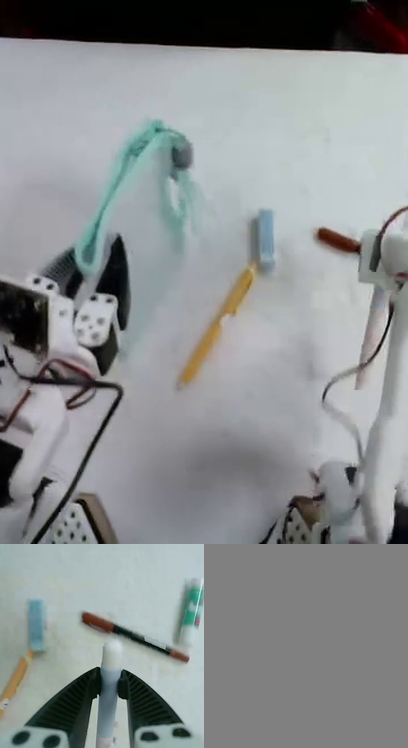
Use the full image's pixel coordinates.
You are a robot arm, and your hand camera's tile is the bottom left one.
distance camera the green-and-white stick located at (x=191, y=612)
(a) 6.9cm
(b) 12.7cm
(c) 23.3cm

(c)

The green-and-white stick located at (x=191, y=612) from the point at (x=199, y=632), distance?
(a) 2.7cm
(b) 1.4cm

(a)

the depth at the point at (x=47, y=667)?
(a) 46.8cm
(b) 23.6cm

(b)

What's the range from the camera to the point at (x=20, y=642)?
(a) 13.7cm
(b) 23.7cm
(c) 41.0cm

(b)

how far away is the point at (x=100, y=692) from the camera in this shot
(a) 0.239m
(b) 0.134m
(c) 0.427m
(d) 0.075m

(b)

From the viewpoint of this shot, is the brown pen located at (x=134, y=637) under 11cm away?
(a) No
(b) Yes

(a)

